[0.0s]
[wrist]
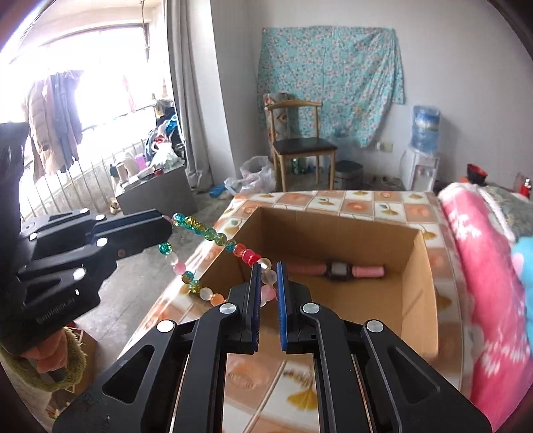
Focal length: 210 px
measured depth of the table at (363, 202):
61 cm
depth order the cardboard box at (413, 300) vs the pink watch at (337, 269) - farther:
The pink watch
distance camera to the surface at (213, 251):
48 cm
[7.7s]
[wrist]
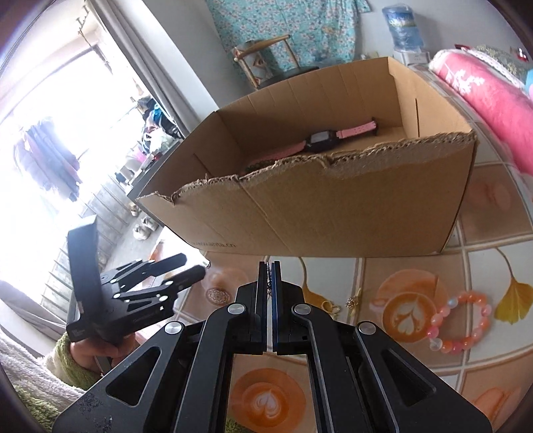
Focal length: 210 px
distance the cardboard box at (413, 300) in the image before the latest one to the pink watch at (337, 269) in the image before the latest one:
16 cm
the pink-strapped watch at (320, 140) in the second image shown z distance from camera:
29 cm
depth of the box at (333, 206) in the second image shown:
13 cm
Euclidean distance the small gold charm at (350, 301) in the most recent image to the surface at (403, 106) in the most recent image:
25 cm
